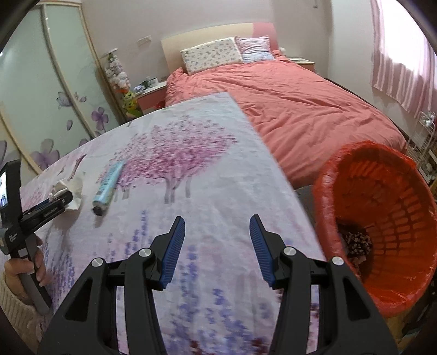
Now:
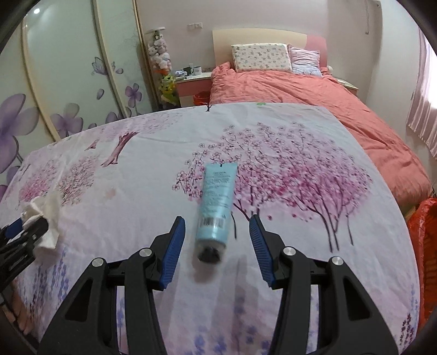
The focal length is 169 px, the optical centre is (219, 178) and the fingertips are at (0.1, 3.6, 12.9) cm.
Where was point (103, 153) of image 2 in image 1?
[67, 174]
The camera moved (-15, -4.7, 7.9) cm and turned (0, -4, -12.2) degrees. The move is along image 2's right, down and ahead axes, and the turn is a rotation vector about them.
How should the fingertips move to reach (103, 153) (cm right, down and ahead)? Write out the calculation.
In image 1: (67, 174)
Lens distortion: too large to triangulate
Depth ≈ 24.6 cm
Right of the camera ≈ -20.8 cm
Down from the camera ≈ -4.4 cm
From the fingertips = (right, down, depth) − fingertips = (-20.8, -4.4, 24.6) − (0.1, 3.6, 12.9) = (-20.9, -8.0, 11.7) cm
Between the fingers? no
